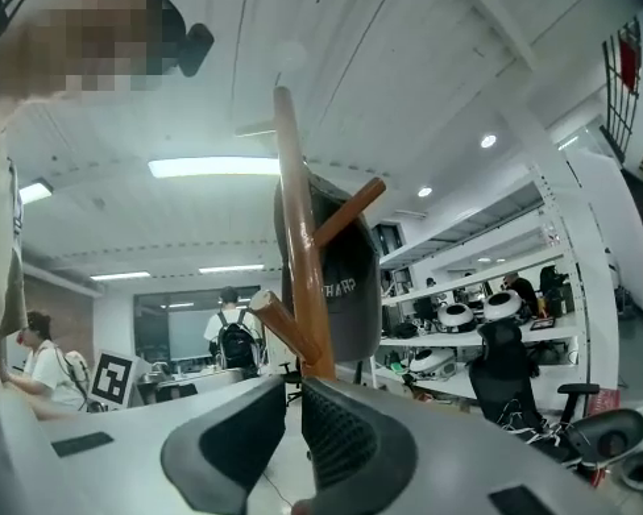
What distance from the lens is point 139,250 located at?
2648 mm

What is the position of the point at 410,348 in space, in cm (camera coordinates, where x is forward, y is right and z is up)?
(207.6, 104.4, -101.2)

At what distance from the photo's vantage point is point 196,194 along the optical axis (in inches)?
77.68

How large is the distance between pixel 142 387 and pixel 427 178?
314.7 cm

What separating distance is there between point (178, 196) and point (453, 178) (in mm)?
5972

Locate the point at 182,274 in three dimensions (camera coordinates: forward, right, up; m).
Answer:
(4.191, -3.436, -0.371)

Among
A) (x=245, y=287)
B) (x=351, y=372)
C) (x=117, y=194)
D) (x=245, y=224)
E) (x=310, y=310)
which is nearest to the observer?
(x=310, y=310)

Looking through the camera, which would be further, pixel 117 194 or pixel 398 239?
pixel 398 239

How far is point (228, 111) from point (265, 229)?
2.048 meters

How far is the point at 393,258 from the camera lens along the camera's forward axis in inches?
81.65

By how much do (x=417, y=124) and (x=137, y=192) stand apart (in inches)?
116.57

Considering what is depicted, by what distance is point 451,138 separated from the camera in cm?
189.7

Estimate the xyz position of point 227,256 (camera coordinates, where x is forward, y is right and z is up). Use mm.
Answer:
(3655, -1857, 50)

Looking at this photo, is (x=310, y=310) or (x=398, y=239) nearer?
(x=310, y=310)

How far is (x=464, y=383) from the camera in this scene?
1.272 m

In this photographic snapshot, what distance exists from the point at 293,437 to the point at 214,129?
3.285m

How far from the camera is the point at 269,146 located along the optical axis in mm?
1671

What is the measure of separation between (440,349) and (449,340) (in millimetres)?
323

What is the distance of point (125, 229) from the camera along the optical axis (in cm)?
205.7

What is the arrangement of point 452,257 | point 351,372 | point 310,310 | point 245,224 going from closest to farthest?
point 310,310 < point 245,224 < point 351,372 < point 452,257

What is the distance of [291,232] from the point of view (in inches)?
8.21

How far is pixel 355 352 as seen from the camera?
0.253 metres

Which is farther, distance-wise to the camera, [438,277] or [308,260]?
[438,277]
